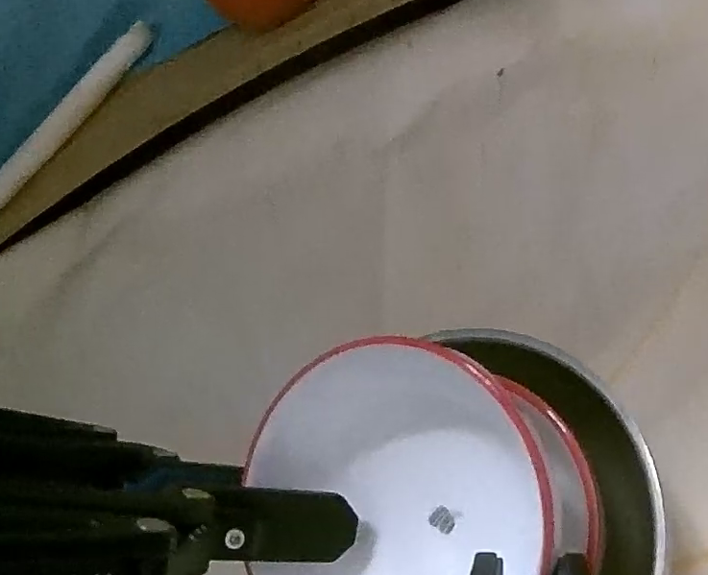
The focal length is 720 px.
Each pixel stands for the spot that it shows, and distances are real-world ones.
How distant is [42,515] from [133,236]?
34.5cm

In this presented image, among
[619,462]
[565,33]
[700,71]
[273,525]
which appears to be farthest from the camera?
[565,33]

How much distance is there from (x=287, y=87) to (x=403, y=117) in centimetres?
8.0

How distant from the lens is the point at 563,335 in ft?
0.765

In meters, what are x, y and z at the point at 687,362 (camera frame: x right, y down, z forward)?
(0.103, 0.022, 0.202)

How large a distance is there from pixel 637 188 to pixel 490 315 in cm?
7.3

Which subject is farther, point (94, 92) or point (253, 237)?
point (94, 92)

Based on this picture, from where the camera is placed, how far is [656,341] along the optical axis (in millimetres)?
212

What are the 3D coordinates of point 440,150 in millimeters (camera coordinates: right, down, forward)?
(37, -62, 317)

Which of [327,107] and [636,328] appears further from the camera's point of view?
[327,107]

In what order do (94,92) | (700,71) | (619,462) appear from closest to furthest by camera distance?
1. (619,462)
2. (700,71)
3. (94,92)

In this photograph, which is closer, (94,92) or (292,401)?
(292,401)

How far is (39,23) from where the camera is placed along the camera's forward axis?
1.311 feet

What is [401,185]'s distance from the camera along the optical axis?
0.320 m

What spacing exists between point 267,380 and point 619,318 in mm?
151

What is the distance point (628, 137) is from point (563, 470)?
174 mm

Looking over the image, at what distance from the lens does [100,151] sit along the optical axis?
1.306ft

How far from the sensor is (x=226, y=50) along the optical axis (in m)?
0.356

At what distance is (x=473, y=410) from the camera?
152 mm

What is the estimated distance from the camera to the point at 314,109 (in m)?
0.375

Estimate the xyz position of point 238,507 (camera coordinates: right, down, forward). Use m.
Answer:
(-0.028, 0.049, 0.156)

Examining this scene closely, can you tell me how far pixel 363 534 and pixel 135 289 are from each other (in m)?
0.279

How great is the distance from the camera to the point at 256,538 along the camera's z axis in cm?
15.8
